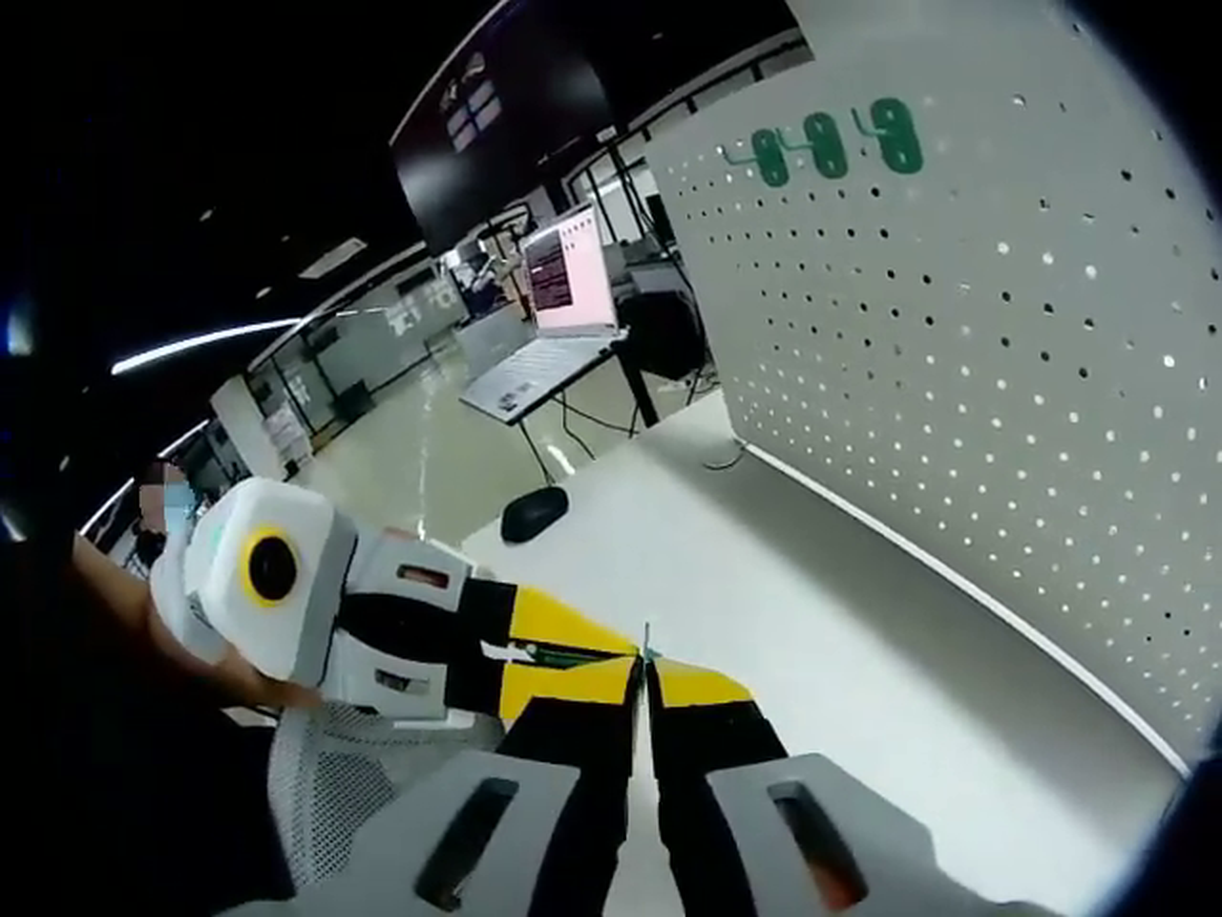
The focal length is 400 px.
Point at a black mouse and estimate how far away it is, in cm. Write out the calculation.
Location: (545, 505)
Edge pixels: (500, 530), (567, 497)
Size in pixels = sqrt((567 - 500)**2 + (530 - 497)**2) = 75 px
Physical size ~ 9.8 cm
Distance from the camera = focal length * physical size / size in pixels = 400 * 9.8 / 75 = 52.3 cm
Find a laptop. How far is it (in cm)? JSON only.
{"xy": [575, 323], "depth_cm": 75.1}
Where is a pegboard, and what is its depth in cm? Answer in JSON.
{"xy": [927, 253], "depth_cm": 15.6}
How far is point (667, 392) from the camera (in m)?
2.610
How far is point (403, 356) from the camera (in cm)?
554.8
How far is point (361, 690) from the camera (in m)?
0.112
